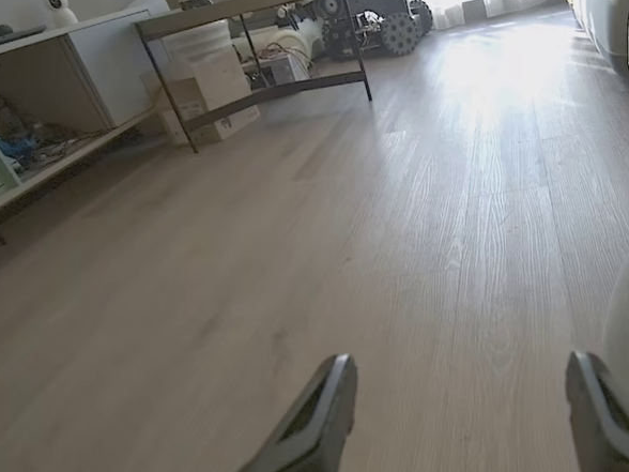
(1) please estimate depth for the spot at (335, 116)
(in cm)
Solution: 213.5 centimetres.
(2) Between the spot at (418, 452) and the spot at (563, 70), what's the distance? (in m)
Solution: 1.647 metres.
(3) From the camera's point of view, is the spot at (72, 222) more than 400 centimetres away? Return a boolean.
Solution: False
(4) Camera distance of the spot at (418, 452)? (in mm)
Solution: 601 millimetres.
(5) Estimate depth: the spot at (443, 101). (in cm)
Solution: 189.4 centimetres.
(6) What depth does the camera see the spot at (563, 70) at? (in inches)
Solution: 70.5 inches.
